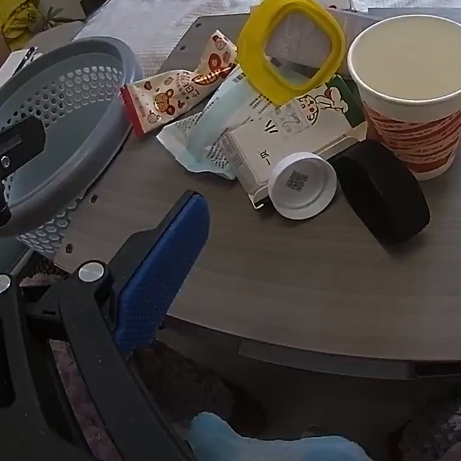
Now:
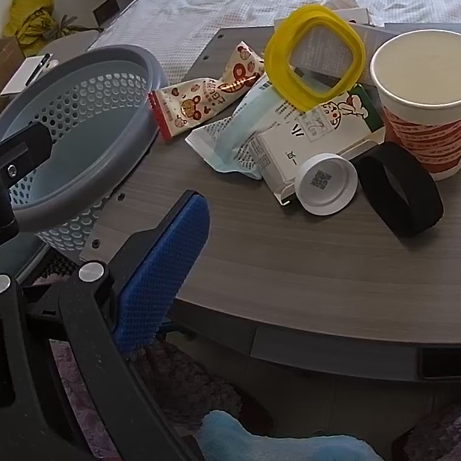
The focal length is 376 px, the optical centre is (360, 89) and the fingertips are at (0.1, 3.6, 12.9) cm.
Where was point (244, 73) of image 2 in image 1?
[219, 64]
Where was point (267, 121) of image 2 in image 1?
[240, 116]
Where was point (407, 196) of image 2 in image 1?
[389, 200]
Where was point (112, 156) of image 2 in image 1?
[85, 155]
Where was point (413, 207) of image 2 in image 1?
[394, 213]
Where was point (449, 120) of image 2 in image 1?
[436, 116]
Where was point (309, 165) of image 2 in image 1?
[284, 165]
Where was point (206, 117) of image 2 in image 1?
[179, 112]
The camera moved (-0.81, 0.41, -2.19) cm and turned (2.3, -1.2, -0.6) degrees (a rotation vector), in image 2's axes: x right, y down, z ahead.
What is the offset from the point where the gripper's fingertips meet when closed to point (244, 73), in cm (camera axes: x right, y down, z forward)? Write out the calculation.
In image 1: (219, 64)
Lens distortion: too large to triangulate
Depth by eye: about 33.6 cm
Right of the camera: about -10.7 cm
Down from the camera: about -1.5 cm
From the fingertips = (right, down, depth) - fingertips = (-10.7, -1.5, 33.6) - (0.1, 3.6, 12.9) = (-10.8, -5.1, 20.7) cm
Between the fingers? no
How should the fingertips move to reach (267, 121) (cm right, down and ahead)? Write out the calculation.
In image 1: (240, 116)
Lens distortion: too large to triangulate
Depth by eye: about 26.6 cm
Right of the camera = (x - centre x) * depth / focal length = (267 - 360) * 26.6 / 376 = -6.6 cm
Down from the camera = (y - centre y) * depth / focal length = (121 - 89) * 26.6 / 376 = 2.3 cm
From the fingertips = (right, down, depth) - fingertips = (-6.6, 2.3, 26.6) - (0.1, 3.6, 12.9) = (-6.7, -1.3, 13.7) cm
Between the fingers? no
